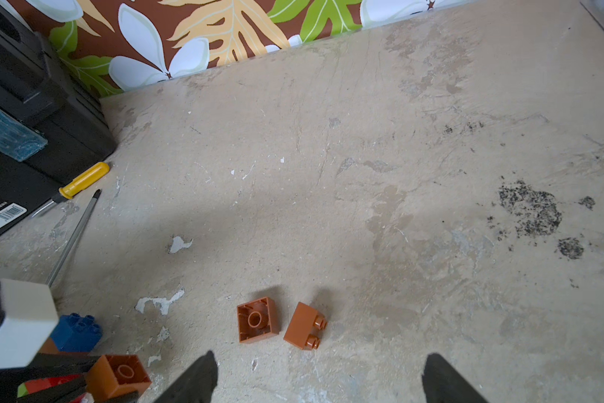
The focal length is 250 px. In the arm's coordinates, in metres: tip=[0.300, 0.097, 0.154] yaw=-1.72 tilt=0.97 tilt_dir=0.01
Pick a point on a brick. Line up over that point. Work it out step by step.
Brick: at (117, 376)
Spot straight below the gripper: (355, 369)
Offset right in the image ≈ -0.179 m
Offset up in the image ≈ -0.007 m
Image right, in the arm's axes = (cos(yaw), sin(yaw)) = (cos(-1.72), sin(-1.72)) = (-0.149, -0.989)
Image up, in the arm's axes = (-sin(yaw), cos(yaw)) = (0.989, -0.149)
Move = offset right × image right + offset up × image up = -0.179 × (-0.149, -0.989) + (-0.007) × (0.989, -0.149) = (0.020, 0.178) m
Goal = tip + move = (0.300, 0.097) + (0.020, 0.178) = (0.320, 0.275) m
Length of the move = √(0.020² + 0.178²) = 0.179 m
Already lined up (within 0.02 m)? 0.179 ≥ 0.02, so no
